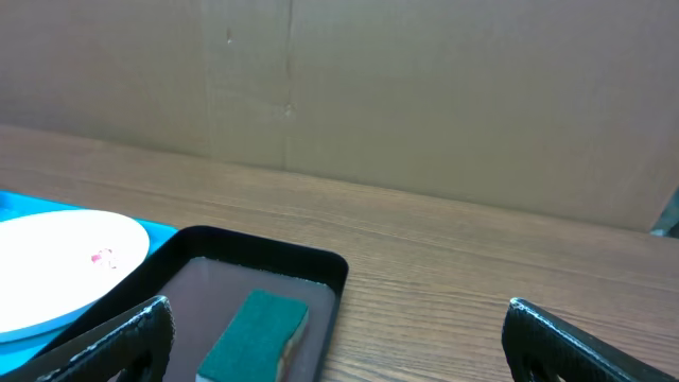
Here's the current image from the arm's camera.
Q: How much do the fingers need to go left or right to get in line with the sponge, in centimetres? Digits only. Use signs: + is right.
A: -7
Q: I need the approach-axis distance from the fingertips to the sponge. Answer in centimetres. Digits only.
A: 12
